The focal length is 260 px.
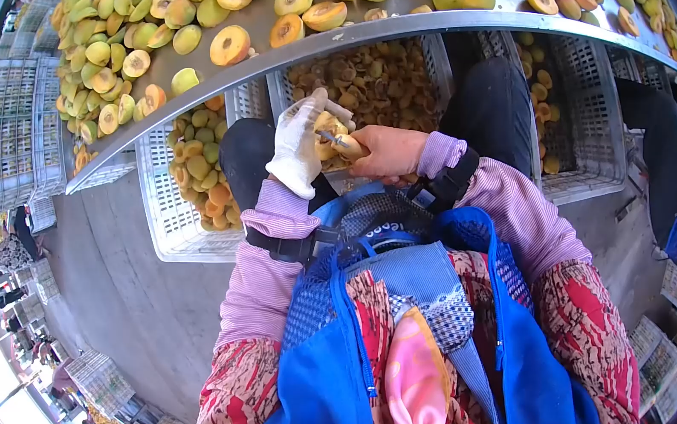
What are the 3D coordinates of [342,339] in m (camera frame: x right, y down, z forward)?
(0.003, 0.089, 0.168)

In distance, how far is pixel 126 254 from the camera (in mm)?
1039

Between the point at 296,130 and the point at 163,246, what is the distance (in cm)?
62.1

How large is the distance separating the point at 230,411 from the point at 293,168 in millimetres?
253

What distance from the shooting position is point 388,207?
360mm

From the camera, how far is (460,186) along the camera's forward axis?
0.26 m

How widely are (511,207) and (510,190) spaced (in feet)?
0.06

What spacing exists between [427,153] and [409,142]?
0.02 meters

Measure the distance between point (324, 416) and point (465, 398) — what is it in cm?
9.6

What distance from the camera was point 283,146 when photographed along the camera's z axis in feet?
0.97

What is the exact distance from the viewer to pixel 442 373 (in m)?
0.14

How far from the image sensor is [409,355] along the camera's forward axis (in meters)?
0.15

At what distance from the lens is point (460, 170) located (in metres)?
0.25

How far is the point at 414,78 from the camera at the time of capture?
51.1 centimetres

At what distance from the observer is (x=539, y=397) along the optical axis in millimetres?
92

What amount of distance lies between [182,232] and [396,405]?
82.2 cm

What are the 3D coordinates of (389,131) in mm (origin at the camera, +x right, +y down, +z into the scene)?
(57, -89, 279)

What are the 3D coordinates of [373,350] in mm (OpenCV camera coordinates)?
(26, 100, 170)
